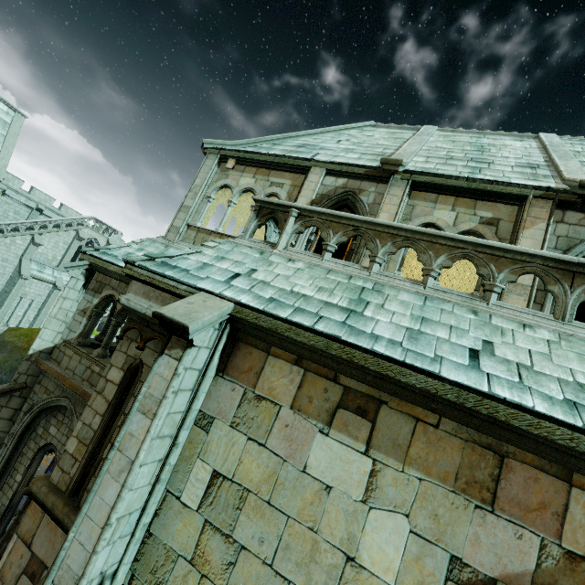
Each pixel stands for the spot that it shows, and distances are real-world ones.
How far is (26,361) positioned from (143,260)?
6548 millimetres

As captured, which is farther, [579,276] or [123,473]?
[579,276]

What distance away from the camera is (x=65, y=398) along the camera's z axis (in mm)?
8500

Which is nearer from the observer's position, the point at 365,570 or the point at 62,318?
the point at 365,570

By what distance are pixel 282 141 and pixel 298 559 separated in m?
13.2

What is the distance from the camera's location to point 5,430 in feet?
28.3

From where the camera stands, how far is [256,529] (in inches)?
158

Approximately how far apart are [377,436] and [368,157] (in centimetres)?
931

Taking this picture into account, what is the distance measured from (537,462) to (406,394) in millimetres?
1542

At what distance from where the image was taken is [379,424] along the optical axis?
156 inches

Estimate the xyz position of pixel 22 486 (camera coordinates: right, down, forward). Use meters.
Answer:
(-7.75, 5.57, 8.39)

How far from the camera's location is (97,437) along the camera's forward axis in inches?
207

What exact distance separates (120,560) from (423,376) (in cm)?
500

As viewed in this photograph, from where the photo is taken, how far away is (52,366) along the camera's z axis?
8773 millimetres

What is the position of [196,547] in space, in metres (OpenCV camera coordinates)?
(-1.37, 3.63, 4.16)

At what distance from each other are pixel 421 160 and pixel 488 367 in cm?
781

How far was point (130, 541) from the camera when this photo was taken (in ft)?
13.8

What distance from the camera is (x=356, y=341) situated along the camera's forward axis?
4027 millimetres

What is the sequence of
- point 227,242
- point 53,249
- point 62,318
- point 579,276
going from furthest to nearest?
1. point 53,249
2. point 62,318
3. point 227,242
4. point 579,276

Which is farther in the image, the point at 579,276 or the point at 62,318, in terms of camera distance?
the point at 62,318

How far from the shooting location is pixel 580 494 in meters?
3.18

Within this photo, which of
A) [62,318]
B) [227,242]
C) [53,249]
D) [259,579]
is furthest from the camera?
[53,249]

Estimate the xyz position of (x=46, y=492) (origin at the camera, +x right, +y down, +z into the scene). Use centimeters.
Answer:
(-422, 342, 501)
